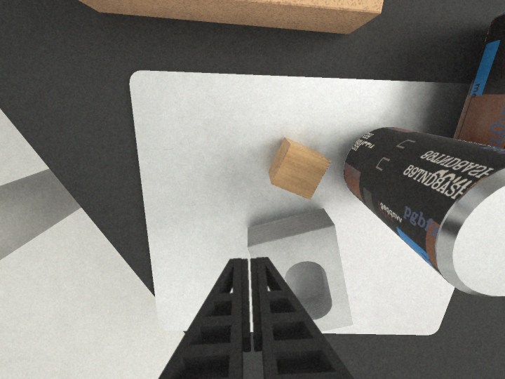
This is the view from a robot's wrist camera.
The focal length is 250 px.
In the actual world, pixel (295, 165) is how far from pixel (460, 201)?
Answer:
10.0 cm
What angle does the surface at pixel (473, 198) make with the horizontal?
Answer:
45°
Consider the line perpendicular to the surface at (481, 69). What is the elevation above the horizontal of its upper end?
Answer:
18°
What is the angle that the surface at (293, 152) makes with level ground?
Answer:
0°
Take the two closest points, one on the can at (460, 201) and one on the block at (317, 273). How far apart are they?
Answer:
2.7 cm
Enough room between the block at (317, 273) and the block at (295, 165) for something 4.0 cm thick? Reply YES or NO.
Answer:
NO
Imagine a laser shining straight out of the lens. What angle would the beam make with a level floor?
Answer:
70°
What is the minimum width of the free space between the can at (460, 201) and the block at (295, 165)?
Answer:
2.2 cm
